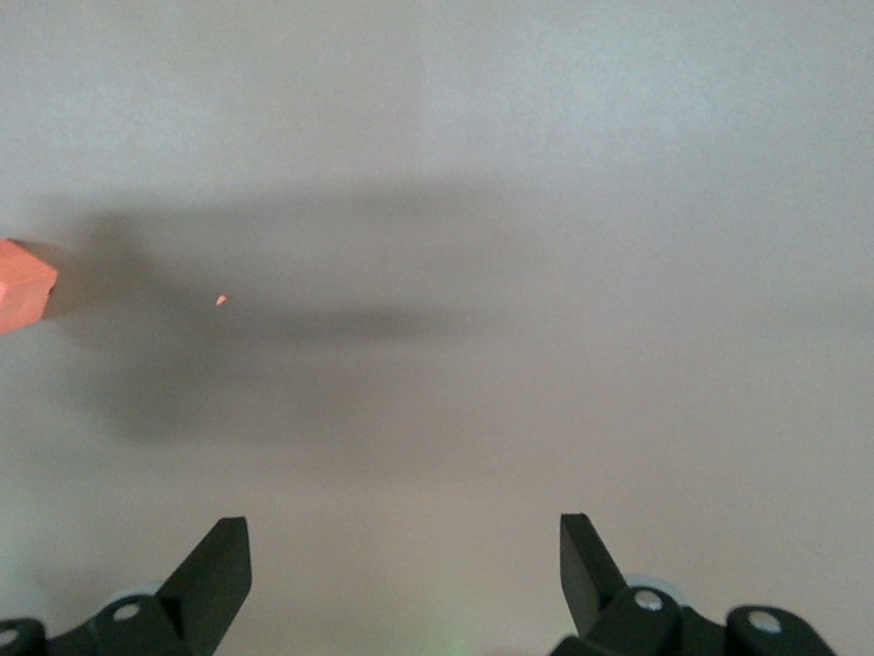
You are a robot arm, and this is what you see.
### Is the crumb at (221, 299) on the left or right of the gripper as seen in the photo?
Left

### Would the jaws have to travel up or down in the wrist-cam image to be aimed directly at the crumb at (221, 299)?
Up

